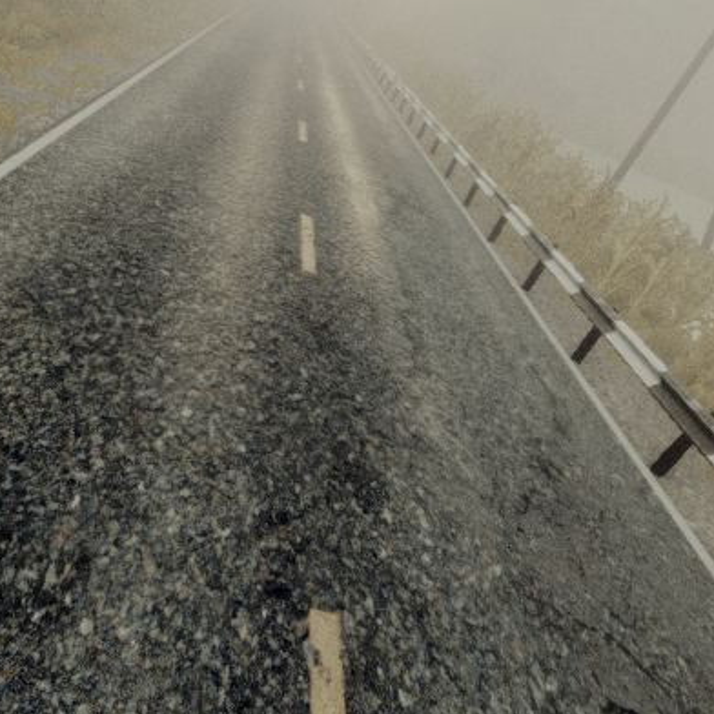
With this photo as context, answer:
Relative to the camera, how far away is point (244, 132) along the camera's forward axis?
409 inches

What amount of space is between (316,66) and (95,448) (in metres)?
21.6

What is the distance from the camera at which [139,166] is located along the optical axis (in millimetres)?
7264

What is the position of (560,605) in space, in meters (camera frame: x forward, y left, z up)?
(4.27, -1.29, -1.60)

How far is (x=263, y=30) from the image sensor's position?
25495 millimetres

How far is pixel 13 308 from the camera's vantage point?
4170 millimetres

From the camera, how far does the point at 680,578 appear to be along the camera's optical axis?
17.1 feet

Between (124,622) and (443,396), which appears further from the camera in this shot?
(443,396)

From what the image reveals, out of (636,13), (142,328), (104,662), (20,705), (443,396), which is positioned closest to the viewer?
(20,705)

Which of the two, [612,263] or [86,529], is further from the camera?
[612,263]

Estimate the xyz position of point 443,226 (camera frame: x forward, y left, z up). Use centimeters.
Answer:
(1056, -151, 238)

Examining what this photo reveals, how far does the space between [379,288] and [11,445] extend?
4.68 meters

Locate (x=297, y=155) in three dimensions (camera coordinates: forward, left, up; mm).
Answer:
(10397, 1109, 3746)

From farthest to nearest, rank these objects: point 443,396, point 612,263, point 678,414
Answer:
point 612,263
point 678,414
point 443,396

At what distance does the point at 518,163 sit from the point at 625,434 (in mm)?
8300

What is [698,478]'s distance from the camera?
23.7 feet

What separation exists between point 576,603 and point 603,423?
9.84ft

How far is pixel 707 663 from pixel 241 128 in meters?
9.82

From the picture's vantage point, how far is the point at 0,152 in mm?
6429

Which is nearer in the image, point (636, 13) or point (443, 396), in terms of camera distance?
point (443, 396)
